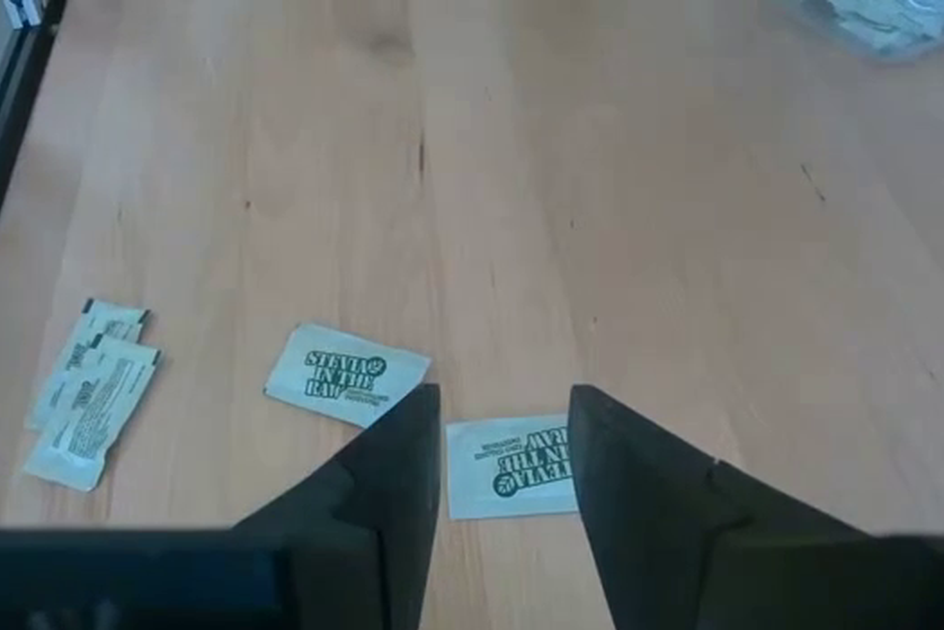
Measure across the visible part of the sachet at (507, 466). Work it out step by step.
True size ≈ 3.4 cm
Endpoints: (503, 419), (513, 515)
Apparent size = sqrt((513 - 503)^2 + (515 - 419)^2) = 97 px
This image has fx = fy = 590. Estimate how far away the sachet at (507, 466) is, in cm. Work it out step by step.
Depth = focal length * true size / apparent size = 590 * 3.4 / 97 = 20.7 cm
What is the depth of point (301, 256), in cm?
26.8
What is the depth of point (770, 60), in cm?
28.2
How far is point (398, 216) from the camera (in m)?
0.271
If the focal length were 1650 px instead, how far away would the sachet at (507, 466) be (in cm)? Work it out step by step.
Depth = focal length * true size / apparent size = 1650 * 3.4 / 97 = 57.8 cm
